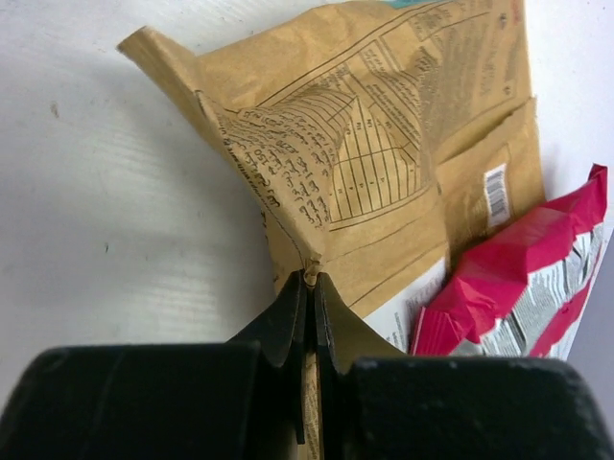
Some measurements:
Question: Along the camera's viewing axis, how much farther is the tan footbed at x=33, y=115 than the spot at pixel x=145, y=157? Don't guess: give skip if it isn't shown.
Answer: skip

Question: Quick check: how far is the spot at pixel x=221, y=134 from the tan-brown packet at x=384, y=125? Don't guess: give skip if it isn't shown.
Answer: 8.9cm.

